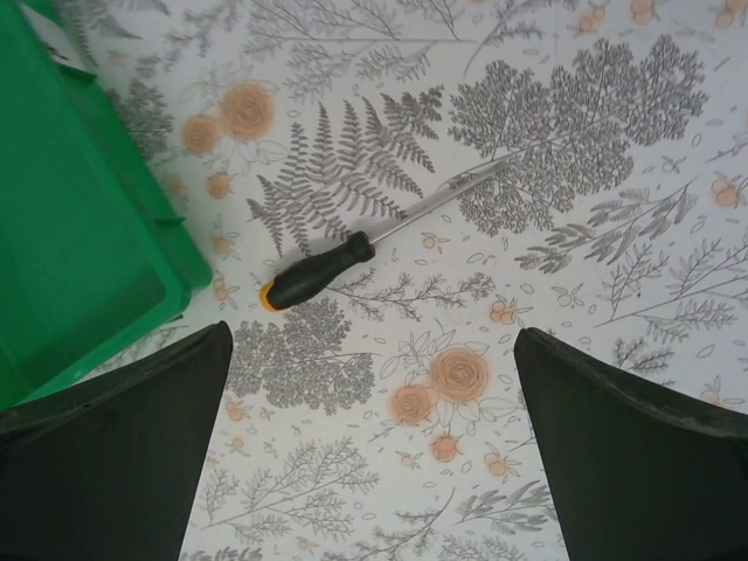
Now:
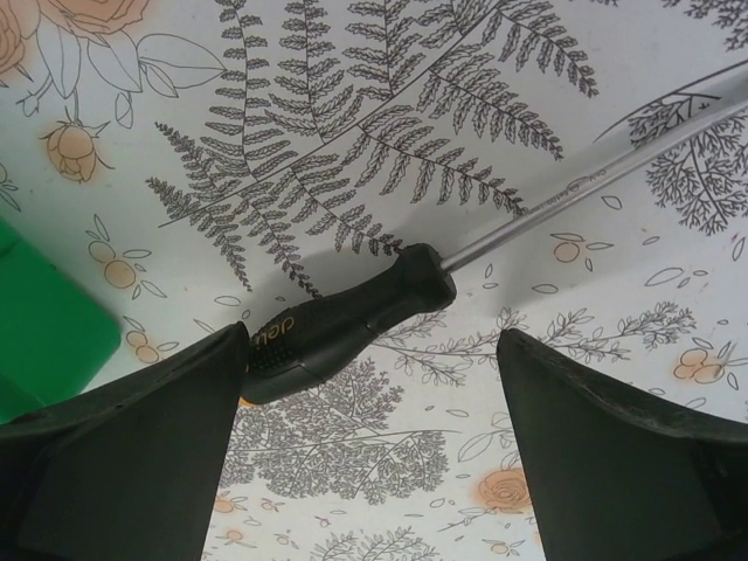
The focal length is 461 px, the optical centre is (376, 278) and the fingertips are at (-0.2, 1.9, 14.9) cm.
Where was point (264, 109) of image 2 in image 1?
[302, 171]
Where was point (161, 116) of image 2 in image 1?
[260, 172]
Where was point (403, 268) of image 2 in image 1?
[352, 241]
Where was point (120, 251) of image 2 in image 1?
[225, 233]
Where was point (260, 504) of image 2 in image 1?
[259, 413]
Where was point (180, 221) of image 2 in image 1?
[256, 219]
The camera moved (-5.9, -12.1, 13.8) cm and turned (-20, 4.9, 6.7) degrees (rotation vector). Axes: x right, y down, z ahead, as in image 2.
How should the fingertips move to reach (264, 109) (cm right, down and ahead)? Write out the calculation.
Same point in image 1: (302, 171)
Lens distortion: small
With the camera's turn undone = (302, 171) rotated by (20, -4.9, -6.7) degrees = (220, -12)
Disparity in y = -12 - 109 = -121 px
Pixels from centre = -12 - 278 = -290 px
Depth = (focal length · move down - pixels from centre · move ahead) / disparity = (461 · (-12.1) - (-290) · 13.8) / (-121) = (-5578.1 - (-4002)) / (-121) = -1576.1 / (-121) = 13.0 cm
Right of the camera = (x - centre x) · depth / focal length = (264 - 376) · 13.0 / 461 = -3.2 cm
Down from the camera = (y - centre y) · depth / focal length = (109 - 278) · 13.0 / 461 = -4.8 cm
Offset = (right, down, depth) - fingertips = (-3.2, -4.8, 13.0) - (-0.2, 1.9, 14.9) = (-3.0, -6.7, -1.9) cm
Would the fingertips close on that exact spot? no
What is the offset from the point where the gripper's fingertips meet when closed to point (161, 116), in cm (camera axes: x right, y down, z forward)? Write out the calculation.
Same point in image 1: (260, 172)
Lens distortion: small
With the camera's turn undone = (260, 172) rotated by (20, -4.9, -6.7) degrees = (170, -6)
Disparity in y = -6 - 116 = -122 px
Pixels from centre = -6 - 278 = -284 px
Depth = (focal length · move down - pixels from centre · move ahead) / disparity = (461 · (-12.1) - (-284) · 13.8) / (-122) = (-5578.1 - (-3919.2)) / (-122) = -1658.9 / (-122) = 13.6 cm
Right of the camera = (x - centre x) · depth / focal length = (161 - 376) · 13.6 / 461 = -6.3 cm
Down from the camera = (y - centre y) · depth / focal length = (116 - 278) · 13.6 / 461 = -4.8 cm
Offset = (right, down, depth) - fingertips = (-6.3, -4.8, 13.6) - (-0.2, 1.9, 14.9) = (-6.1, -6.7, -1.3) cm
Would the fingertips close on that exact spot? no
